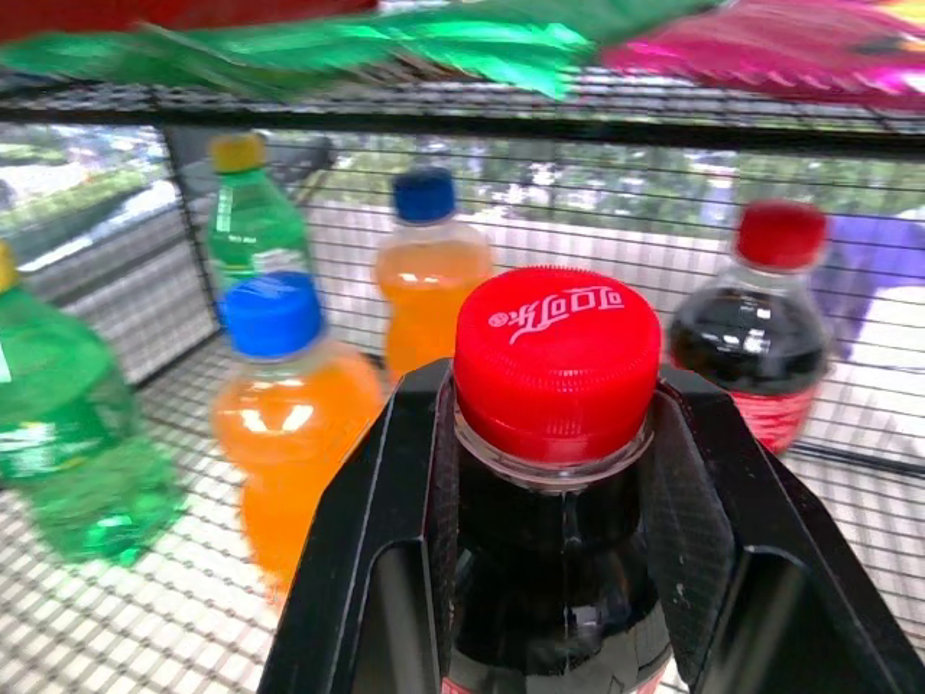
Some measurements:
Question: Check whether the red cap at 557,343 measures more than 0.6 inches from side to side.
Answer: Yes.

Question: Along the viewing direction, how far away is the red cap at 557,343? Round it. Answer in a sentence.
Answer: It's 3 inches away.

